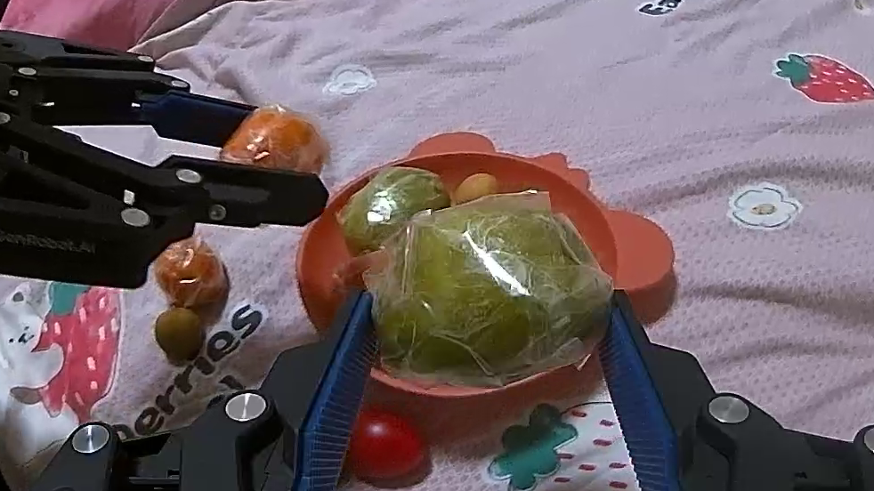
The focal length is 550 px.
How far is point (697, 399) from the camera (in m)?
0.076
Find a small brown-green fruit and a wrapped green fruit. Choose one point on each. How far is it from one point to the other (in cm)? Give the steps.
Small brown-green fruit: pixel (179, 334), depth ≈ 23.0 cm
Wrapped green fruit: pixel (493, 294), depth ≈ 9.7 cm
Difference across the image ≈ 16.4 cm
Depth difference = 23.0 - 9.7 = 13.3 cm
Total distance = √(difference across the image² + depth difference²) = √(16.4² + 13.3²) = 21.1 cm
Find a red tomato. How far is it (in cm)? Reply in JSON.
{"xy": [388, 447], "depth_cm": 18.2}
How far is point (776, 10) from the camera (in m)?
0.386
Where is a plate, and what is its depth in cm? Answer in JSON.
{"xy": [640, 259], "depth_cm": 21.3}
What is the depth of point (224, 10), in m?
0.452
